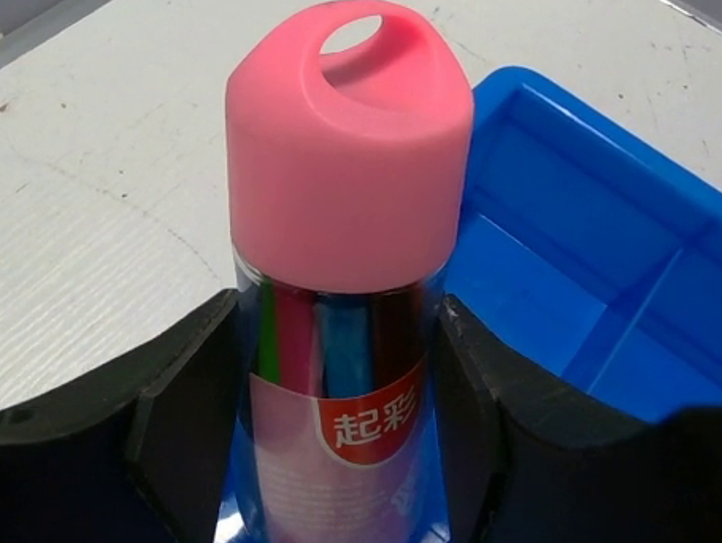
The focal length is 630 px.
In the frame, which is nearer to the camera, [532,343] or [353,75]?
[353,75]

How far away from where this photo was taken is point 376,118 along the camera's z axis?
9.8 cm

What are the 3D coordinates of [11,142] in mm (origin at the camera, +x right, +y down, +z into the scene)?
(-162, -60, 284)

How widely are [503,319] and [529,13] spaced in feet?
0.653

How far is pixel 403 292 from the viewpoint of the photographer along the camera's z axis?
0.118 meters

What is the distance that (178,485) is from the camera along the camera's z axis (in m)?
0.099

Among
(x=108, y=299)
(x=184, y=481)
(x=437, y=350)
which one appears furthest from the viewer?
(x=108, y=299)

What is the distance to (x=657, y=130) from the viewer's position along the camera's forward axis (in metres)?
0.330

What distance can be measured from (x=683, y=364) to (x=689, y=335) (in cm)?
2.0

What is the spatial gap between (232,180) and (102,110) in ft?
0.717

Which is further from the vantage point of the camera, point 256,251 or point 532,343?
point 532,343

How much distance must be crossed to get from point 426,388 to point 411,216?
49mm

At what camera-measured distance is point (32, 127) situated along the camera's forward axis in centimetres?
28.8

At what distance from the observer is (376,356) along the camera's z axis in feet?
0.402

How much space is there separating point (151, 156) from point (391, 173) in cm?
21.8

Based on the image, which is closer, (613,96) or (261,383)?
(261,383)

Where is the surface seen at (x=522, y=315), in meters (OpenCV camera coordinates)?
(0.070, 0.019, 0.270)

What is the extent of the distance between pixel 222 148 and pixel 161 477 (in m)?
0.227

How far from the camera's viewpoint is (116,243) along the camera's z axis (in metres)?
0.268

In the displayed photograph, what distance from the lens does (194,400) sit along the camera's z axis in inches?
4.15

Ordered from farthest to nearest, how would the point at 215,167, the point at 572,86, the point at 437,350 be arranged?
1. the point at 572,86
2. the point at 215,167
3. the point at 437,350

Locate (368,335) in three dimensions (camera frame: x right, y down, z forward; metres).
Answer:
(0.002, 0.012, 0.119)

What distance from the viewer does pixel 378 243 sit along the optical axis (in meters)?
0.108
